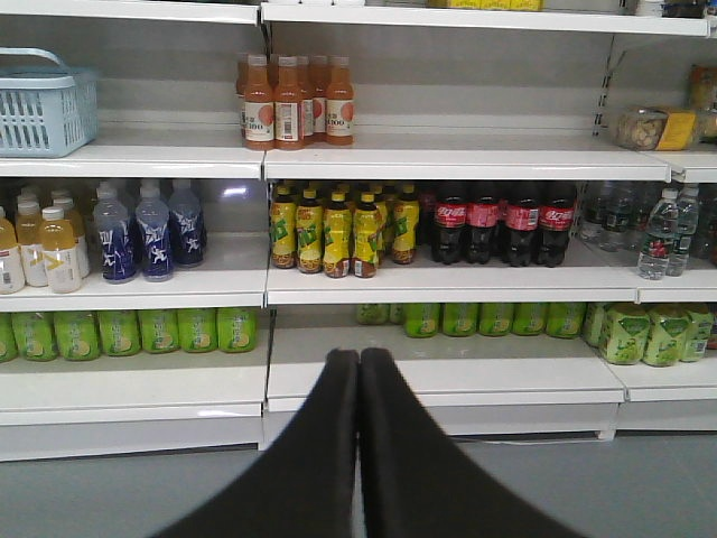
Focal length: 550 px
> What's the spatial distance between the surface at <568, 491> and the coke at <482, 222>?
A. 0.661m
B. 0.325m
A.
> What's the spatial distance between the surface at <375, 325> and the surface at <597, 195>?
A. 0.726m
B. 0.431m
A.
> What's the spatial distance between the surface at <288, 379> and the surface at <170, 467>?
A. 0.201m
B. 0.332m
B.
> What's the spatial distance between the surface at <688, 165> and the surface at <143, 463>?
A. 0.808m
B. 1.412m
B.
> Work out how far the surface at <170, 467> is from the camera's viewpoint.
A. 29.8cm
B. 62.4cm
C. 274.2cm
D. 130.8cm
D.
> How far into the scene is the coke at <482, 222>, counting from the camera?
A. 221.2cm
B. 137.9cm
B.
